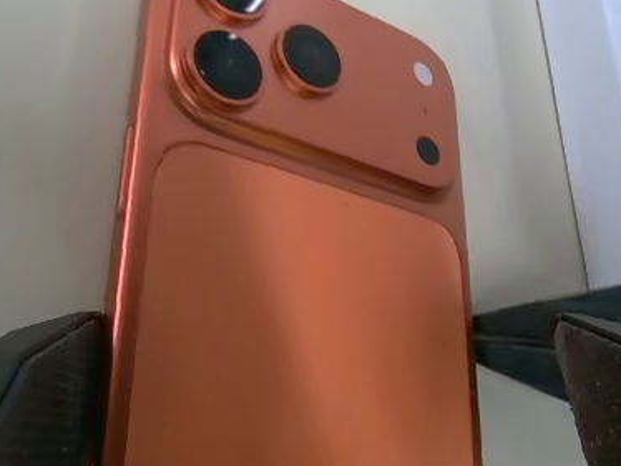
What's the length of the vector from the surface at [264, 60] to the phone at [293, 375]? Answer: approximately 5.5cm
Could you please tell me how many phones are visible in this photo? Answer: One phone
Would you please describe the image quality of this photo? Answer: The image is somewhat soft, with little fine detail.
What's the extra depth of the surface at [605, 29] beyond the surface at [372, 90]? Answer: approximately 5.5cm
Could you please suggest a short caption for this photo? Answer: Orange phone lying between dark gripper fingers
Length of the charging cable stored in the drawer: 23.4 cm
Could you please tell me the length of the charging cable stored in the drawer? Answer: The charging cable stored in the drawer is 23.4 cm long.
